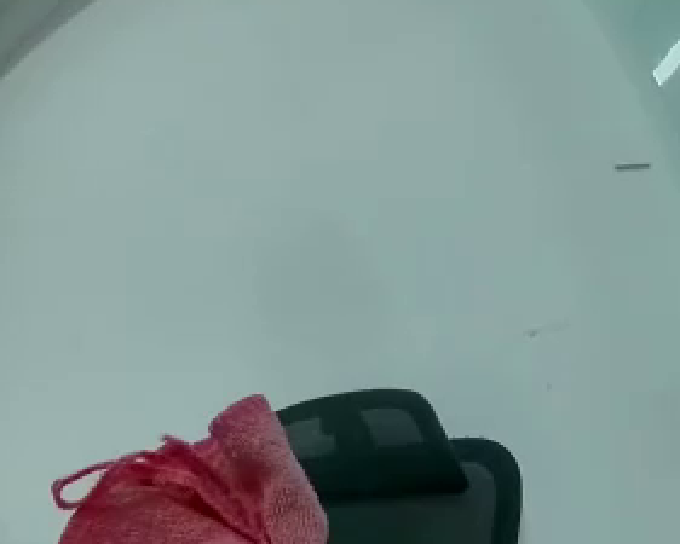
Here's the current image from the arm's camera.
Point (214, 194) and the chair at (456, 489): which one is nearer to the camera?

chair at (456, 489)

Can you tell if point (620, 206) is more than 900 mm away from the camera?

no

Given point (54, 330) and point (552, 158), return the one closer to the camera.

point (552, 158)

What is the depth value of point (632, 477) (mm)? Number only.

534

Distance between point (214, 194) and the chair at (456, 489) please
[mm] Number only.

757

Estimate the camera's range to point (373, 105). [mm] Number only.

793

